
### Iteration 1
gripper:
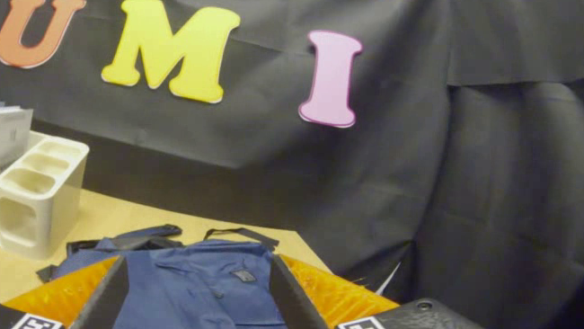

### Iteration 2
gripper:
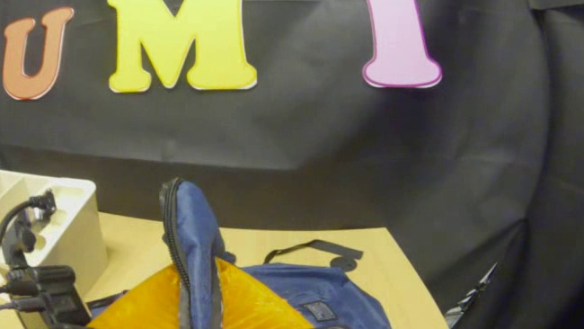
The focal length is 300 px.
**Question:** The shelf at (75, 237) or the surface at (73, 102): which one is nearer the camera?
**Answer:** shelf at (75, 237)

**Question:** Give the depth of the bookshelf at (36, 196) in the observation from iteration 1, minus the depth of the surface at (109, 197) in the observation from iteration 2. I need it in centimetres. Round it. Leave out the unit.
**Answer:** -35

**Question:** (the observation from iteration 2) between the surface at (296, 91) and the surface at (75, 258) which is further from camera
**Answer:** surface at (296, 91)

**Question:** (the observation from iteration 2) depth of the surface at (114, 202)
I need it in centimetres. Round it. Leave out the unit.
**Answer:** 64

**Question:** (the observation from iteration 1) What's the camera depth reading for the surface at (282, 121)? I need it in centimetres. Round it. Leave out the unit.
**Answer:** 76

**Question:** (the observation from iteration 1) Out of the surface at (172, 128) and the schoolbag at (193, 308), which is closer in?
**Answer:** schoolbag at (193, 308)

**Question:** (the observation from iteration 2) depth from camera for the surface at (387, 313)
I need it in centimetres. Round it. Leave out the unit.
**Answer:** 42

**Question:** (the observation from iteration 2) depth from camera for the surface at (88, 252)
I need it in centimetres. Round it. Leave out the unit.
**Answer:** 36

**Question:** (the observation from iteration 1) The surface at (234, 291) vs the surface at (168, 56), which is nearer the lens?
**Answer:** surface at (234, 291)

